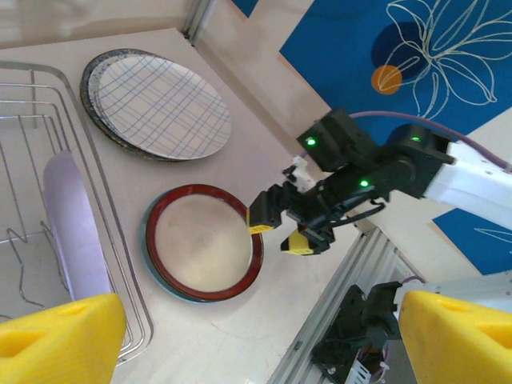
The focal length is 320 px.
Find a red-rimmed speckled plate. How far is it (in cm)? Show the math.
Location: (203, 251)
Endpoints: (175, 189), (231, 297)
Span in pixels = √((231 − 175)² + (297 − 189)²) = 122 px
True span ≈ 20.0 cm
Depth = focal length × true span ÷ span in pixels = 320 × 20.0 ÷ 122 = 52.5 cm
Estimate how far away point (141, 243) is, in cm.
48.3
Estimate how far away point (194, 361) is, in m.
0.442
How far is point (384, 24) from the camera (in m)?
0.611
